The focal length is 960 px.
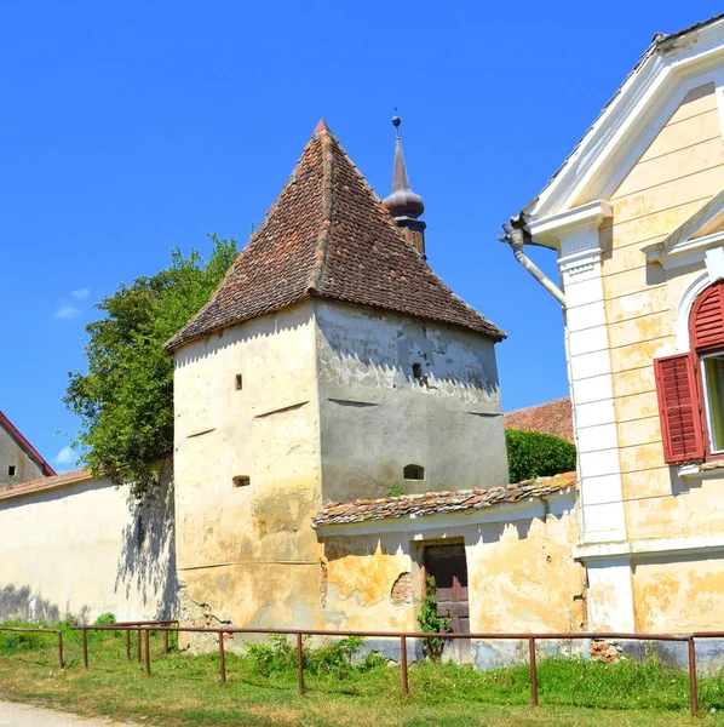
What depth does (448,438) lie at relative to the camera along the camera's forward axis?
17.8m

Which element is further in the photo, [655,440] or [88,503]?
[88,503]

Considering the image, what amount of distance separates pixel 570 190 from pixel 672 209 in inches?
51.5

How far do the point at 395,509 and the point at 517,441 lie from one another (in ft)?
45.1

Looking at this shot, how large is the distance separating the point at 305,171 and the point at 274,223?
134 centimetres

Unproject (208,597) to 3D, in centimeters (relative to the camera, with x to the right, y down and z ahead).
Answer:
(-274, 418, 1717)

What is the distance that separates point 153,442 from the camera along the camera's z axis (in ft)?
70.6

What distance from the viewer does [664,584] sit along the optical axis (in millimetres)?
10703

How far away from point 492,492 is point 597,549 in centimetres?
219

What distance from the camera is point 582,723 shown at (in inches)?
333

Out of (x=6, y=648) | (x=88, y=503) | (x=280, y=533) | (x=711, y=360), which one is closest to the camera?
(x=711, y=360)

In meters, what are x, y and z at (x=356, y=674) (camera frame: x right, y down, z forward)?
(-0.08, 4.30, 13.30)

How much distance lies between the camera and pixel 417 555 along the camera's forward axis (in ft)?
46.6

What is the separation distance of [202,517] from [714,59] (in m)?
11.5

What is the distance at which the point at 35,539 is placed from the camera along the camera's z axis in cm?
2686

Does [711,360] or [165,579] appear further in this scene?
[165,579]

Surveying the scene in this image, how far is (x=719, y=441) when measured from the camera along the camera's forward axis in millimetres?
10656

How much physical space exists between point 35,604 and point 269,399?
13.4 metres

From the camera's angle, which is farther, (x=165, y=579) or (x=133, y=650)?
(x=165, y=579)

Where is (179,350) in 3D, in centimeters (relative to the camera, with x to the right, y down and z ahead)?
(-360, -25, 1900)

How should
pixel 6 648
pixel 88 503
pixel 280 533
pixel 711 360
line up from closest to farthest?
pixel 711 360 → pixel 280 533 → pixel 6 648 → pixel 88 503

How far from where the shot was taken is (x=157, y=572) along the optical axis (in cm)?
2189

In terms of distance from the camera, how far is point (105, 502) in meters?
24.2
